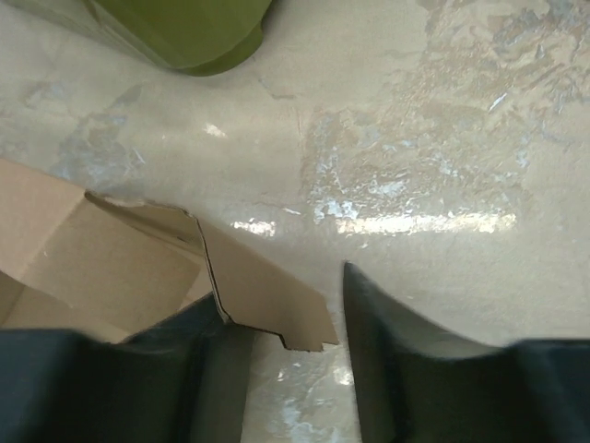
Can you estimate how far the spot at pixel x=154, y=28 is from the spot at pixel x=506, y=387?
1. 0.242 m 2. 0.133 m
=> 1
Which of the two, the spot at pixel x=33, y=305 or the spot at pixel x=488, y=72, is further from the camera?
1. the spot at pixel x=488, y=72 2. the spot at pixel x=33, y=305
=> 2
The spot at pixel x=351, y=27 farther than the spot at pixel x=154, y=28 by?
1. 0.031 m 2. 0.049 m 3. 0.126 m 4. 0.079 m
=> 2
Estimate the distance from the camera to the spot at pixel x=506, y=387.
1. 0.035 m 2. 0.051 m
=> 1
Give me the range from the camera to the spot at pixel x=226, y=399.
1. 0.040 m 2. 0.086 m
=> 2
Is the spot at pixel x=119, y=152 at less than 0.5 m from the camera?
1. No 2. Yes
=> 2
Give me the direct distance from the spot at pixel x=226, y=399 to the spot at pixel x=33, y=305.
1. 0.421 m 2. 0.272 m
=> 2
